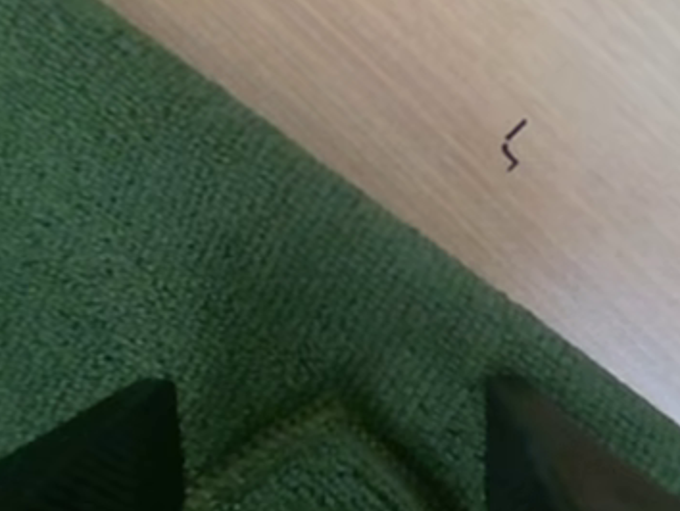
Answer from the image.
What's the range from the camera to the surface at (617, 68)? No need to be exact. About 13 cm from the camera.
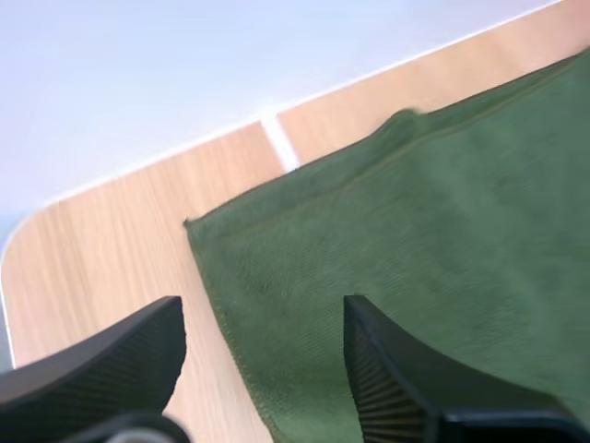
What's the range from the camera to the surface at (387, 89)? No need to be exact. About 26 cm from the camera.
